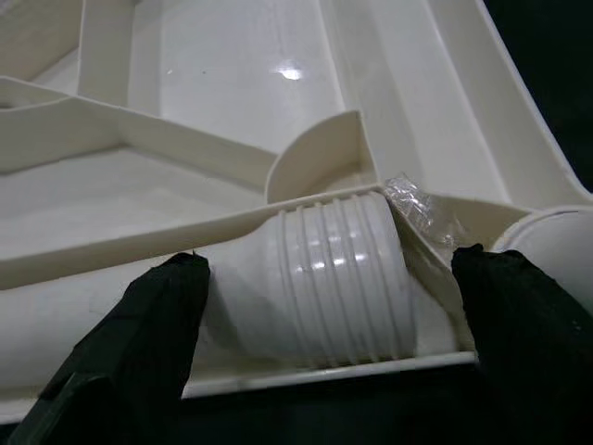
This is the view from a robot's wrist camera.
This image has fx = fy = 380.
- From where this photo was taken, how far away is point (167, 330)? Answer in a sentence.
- Point (167, 330) lies at roughly 8 centimeters from the camera.
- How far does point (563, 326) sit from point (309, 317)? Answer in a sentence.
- distance from point (309, 317) to point (563, 326) is roughly 5 centimeters
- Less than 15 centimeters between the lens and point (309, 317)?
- yes
